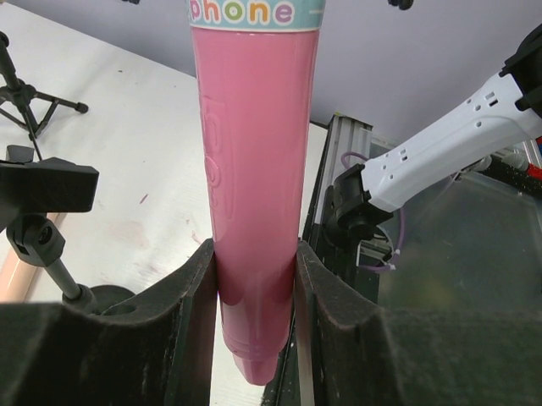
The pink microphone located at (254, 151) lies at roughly 0.094 m from the camera.
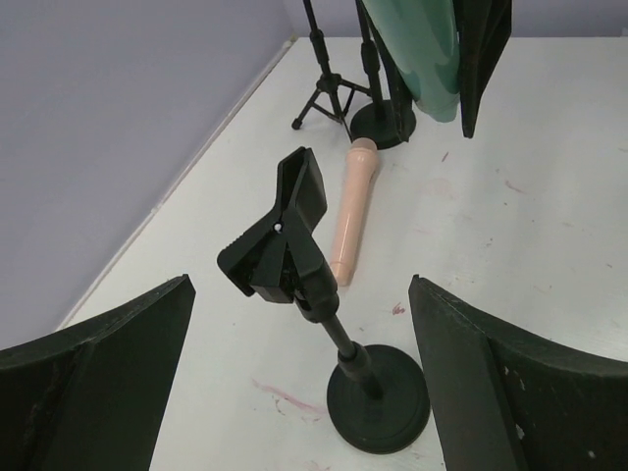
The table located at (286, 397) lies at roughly 0.440 m from the camera.
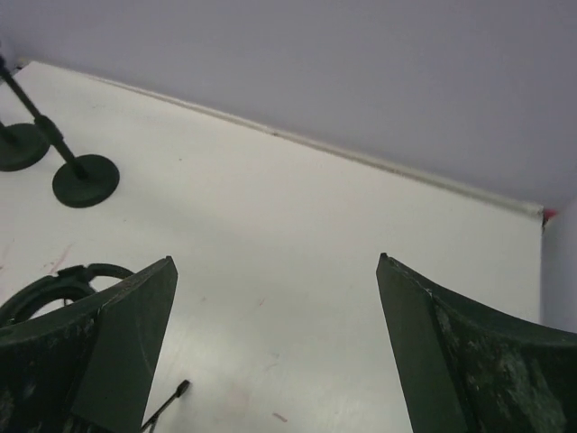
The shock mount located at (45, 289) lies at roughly 0.212 m from the camera.
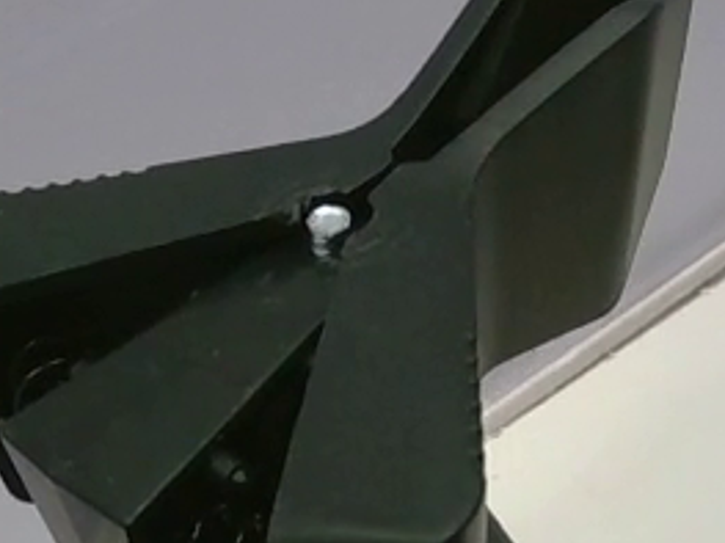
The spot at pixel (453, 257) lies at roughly 0.080 m from the camera.
